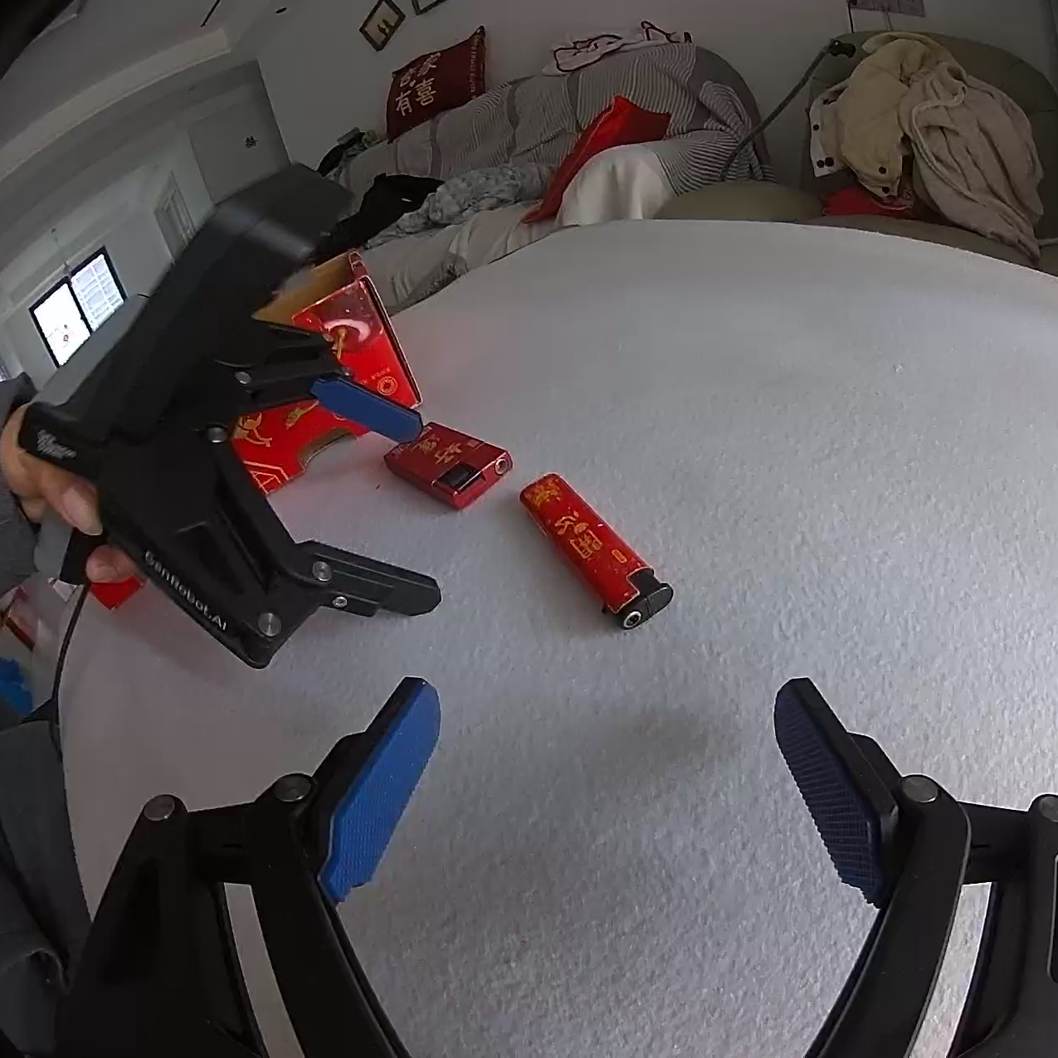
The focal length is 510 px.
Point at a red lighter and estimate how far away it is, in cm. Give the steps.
Location: (598, 553)
Edge pixels: (575, 567), (613, 529)
Size in pixels = √((613 − 575)² + (567 − 529)²) = 54 px
Physical size ≈ 1.7 cm
Depth = focal length × physical size ÷ size in pixels = 510 × 1.7 ÷ 54 = 16.1 cm
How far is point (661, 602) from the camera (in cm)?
15.4
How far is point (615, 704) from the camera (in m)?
0.140
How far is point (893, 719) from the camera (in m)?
0.117
